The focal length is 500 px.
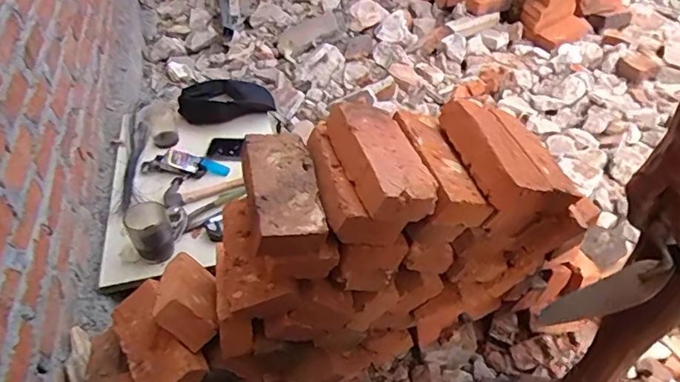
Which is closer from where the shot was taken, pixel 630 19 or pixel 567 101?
pixel 567 101

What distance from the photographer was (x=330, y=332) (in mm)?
658

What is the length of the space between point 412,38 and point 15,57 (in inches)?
48.04

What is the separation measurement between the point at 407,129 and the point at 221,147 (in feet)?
2.067

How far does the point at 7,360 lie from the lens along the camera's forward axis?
24.05 inches

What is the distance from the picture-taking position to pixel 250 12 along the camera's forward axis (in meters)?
1.731

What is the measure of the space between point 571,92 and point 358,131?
101.7cm

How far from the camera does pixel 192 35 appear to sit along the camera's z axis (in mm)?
1632

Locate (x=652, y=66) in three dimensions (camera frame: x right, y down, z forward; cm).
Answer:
(88.3, -35.1, 141.6)

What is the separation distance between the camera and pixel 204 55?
5.177 ft

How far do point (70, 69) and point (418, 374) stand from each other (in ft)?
2.978

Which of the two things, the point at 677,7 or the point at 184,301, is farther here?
the point at 677,7

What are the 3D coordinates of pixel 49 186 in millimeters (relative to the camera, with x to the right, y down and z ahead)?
(-486, -8, 837)

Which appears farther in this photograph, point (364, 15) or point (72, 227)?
point (364, 15)

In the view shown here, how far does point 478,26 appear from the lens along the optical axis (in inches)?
63.69

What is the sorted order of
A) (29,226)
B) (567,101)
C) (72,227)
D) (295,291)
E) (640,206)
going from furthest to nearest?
(567,101), (72,227), (29,226), (295,291), (640,206)

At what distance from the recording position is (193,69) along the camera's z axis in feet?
5.027

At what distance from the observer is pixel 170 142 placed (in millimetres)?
1180

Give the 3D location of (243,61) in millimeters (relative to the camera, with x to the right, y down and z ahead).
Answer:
(-301, -405, 1558)

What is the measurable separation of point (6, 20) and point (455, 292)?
0.767 meters

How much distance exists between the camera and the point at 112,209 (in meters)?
0.979

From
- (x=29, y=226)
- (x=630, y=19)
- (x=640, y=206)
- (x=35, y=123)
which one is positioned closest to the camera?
(x=640, y=206)

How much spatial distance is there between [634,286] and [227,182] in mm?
772
